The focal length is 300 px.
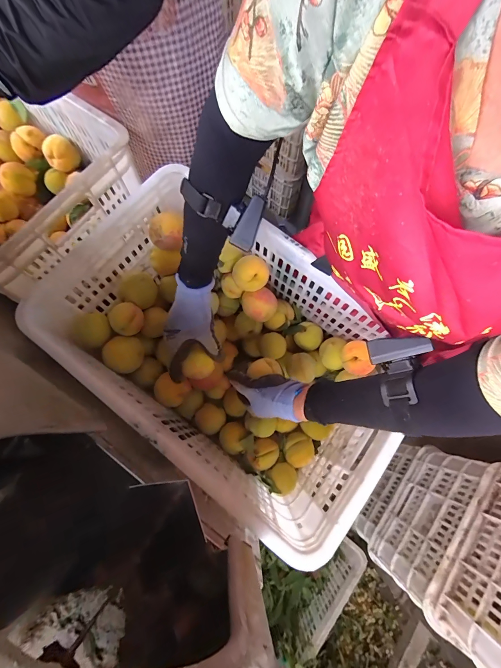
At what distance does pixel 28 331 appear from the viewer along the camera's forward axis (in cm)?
40.8

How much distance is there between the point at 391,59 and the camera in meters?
0.170

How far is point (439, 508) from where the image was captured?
2.279ft

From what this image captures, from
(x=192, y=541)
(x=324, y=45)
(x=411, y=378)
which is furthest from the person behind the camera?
(x=411, y=378)

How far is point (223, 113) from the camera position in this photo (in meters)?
0.303

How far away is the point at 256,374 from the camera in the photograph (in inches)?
19.60

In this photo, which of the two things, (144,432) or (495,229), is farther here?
(144,432)

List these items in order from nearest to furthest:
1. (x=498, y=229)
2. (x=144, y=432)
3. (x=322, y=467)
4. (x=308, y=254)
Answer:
(x=498, y=229), (x=144, y=432), (x=308, y=254), (x=322, y=467)

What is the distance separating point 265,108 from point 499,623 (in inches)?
30.52

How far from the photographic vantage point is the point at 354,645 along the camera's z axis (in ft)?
3.704

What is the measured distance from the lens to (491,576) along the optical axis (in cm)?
51.6

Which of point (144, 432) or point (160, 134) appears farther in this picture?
point (160, 134)

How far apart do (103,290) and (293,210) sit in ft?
3.723

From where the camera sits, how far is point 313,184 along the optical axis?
298mm

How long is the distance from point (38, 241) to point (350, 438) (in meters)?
0.599

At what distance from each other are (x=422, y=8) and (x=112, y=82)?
474 mm

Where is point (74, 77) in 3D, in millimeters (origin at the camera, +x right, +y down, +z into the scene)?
(-196, -287, 333)

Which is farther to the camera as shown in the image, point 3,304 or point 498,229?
point 3,304

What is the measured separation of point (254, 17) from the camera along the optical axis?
225 mm

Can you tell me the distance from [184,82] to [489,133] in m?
0.474

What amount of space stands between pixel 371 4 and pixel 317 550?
47.5 cm

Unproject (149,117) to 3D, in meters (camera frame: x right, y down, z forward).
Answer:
(-0.170, -0.365, 0.504)

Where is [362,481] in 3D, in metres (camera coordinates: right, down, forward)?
(0.140, 0.184, 0.372)
